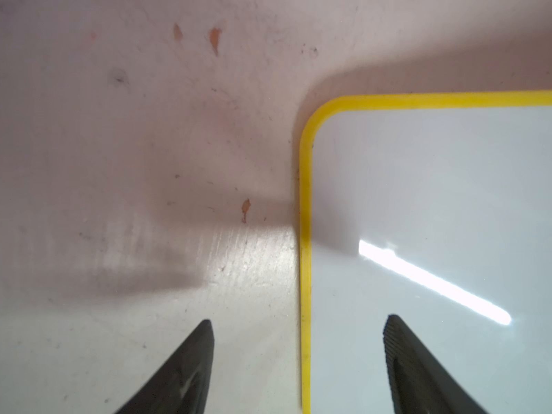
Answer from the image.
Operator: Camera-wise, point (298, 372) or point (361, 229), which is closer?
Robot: point (361, 229)
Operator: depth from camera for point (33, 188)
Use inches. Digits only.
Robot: 3.4
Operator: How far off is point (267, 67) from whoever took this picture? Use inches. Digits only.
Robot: 3.6
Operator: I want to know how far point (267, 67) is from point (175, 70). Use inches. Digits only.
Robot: 1.3
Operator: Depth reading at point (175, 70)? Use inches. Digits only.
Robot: 3.3
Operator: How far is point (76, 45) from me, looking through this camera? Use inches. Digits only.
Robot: 3.0
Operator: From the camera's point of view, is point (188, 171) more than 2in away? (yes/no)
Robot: Yes
